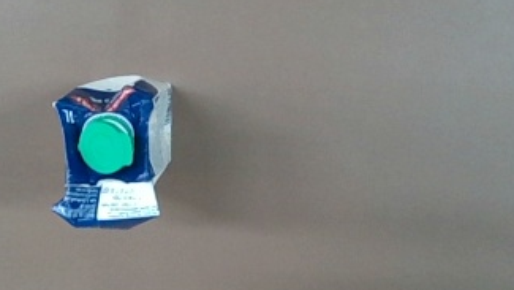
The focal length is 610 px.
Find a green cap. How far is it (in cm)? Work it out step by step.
Location: (106, 133)
Edge pixels: (105, 113), (105, 173)
Apparent size = 173 − 113 = 60 px
Physical size ≈ 3.4 cm
Distance from the camera = focal length × physical size ÷ apparent size = 610 × 3.4 ÷ 60 = 34.6 cm
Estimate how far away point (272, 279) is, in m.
0.57
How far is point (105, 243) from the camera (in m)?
0.57
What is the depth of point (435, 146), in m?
0.54
